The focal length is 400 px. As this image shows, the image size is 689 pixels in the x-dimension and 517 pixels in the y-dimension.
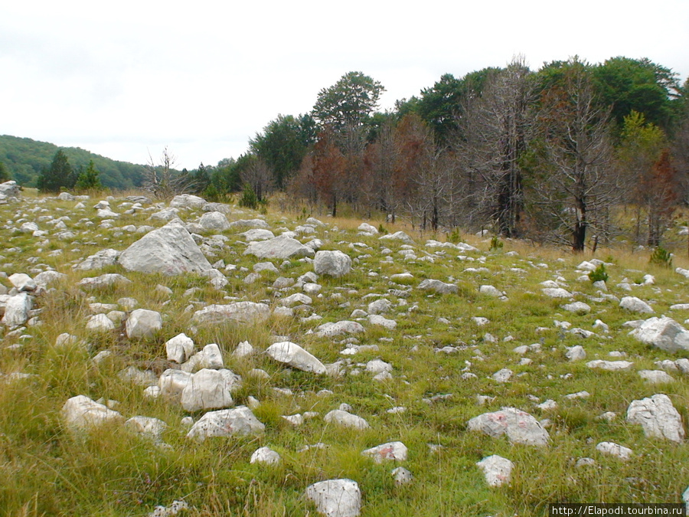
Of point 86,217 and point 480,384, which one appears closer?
point 480,384

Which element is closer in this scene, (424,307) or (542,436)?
(542,436)

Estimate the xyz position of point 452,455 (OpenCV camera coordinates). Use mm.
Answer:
(703, 1277, 2590)

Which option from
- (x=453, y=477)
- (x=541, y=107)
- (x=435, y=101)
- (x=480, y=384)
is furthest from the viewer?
(x=435, y=101)

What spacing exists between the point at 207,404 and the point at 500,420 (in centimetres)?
214

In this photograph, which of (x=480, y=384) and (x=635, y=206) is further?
(x=635, y=206)

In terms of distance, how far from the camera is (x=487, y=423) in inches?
114

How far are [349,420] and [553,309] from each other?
449 centimetres

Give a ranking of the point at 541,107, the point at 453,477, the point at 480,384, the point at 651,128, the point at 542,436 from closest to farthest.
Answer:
the point at 453,477
the point at 542,436
the point at 480,384
the point at 541,107
the point at 651,128

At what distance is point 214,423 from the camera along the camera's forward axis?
8.61 feet

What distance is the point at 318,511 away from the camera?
2016 mm

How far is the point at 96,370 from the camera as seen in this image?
323 centimetres

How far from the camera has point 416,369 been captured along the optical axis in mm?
4043

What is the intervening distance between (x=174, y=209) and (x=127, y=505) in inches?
476

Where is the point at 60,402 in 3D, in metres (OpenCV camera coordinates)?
(-1.98, 1.00, 2.78)

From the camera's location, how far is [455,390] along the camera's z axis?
362 centimetres

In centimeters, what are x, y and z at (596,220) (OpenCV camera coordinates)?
(1079, -164, 1706)

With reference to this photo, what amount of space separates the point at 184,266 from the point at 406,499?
230 inches

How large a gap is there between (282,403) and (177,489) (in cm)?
116

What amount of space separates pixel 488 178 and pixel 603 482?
75.3 feet

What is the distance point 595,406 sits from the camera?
10.4 ft

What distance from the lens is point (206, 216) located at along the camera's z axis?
1123cm

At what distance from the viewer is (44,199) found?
1616 centimetres
